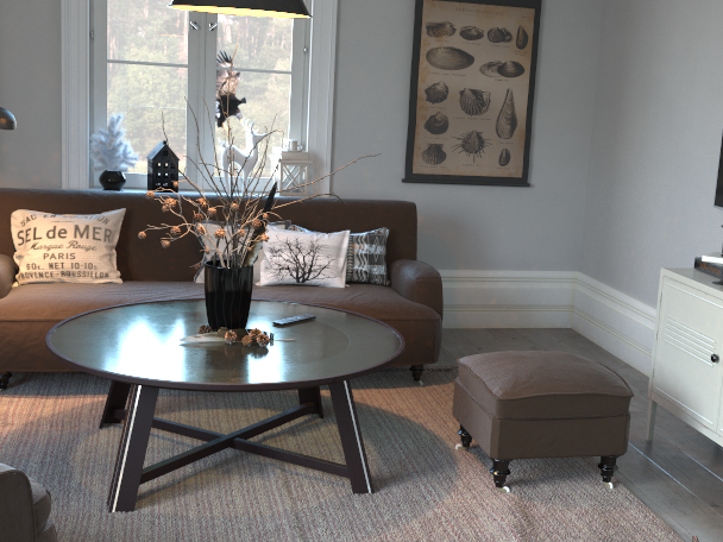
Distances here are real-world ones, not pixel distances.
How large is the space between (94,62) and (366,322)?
244 centimetres

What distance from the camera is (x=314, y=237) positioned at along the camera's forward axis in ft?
17.1

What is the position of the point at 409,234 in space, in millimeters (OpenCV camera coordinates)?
(257, -192, 5593)

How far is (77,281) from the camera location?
16.6 feet

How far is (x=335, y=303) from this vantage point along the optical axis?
4926mm

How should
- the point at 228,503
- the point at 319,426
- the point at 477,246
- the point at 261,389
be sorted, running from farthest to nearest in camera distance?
the point at 477,246 > the point at 319,426 > the point at 228,503 > the point at 261,389

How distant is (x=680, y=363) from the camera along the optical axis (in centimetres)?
418

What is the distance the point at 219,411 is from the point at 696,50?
2.87m

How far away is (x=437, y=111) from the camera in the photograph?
20.0 feet

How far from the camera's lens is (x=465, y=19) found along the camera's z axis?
237 inches

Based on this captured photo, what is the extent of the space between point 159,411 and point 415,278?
137 cm

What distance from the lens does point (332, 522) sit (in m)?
3.52

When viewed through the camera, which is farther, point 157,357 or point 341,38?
point 341,38

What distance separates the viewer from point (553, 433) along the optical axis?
376 cm

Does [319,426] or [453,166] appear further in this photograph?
[453,166]

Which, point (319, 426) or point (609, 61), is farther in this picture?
point (609, 61)

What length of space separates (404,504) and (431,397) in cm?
129

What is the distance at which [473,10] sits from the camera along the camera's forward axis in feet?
19.7

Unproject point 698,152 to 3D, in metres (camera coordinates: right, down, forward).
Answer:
(1.65, -0.58, 5.06)

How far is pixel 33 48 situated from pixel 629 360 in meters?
3.57

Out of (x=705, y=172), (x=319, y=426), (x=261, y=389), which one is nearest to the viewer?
(x=261, y=389)

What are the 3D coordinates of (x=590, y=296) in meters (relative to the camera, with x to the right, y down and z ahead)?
(1.37, 0.15, 6.25)

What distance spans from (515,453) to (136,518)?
51.7 inches
